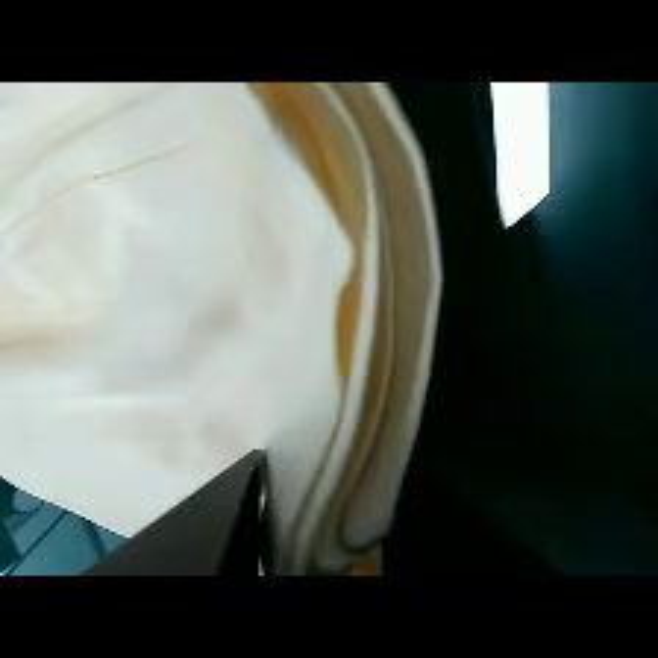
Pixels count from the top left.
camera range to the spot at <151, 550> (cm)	11
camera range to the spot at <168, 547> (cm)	11
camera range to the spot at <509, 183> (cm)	10
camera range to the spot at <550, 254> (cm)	10
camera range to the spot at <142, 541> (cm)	12
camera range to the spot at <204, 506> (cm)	13
